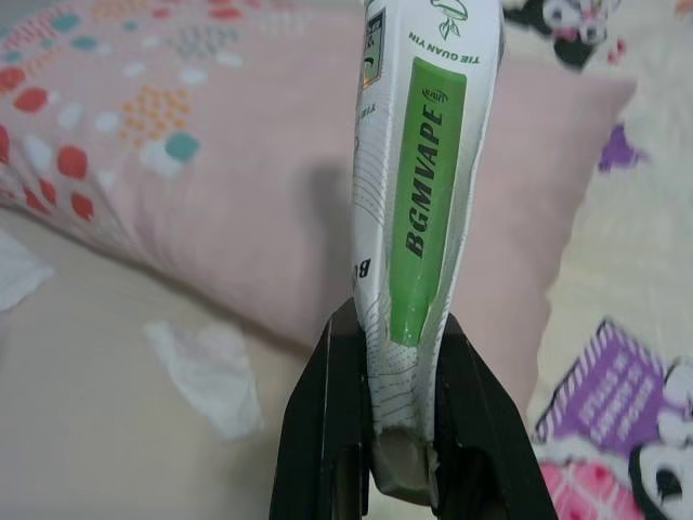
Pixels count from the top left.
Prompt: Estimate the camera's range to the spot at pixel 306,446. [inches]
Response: Close to 2.5 in.

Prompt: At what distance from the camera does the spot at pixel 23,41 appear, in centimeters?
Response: It's 40.6 cm away.

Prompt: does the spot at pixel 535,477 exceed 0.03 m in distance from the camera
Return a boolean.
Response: True

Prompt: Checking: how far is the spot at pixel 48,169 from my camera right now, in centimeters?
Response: Roughly 34.8 cm from the viewpoint.

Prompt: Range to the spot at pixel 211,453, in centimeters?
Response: Depth: 32.2 cm.

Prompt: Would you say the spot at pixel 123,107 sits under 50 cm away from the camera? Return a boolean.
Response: True

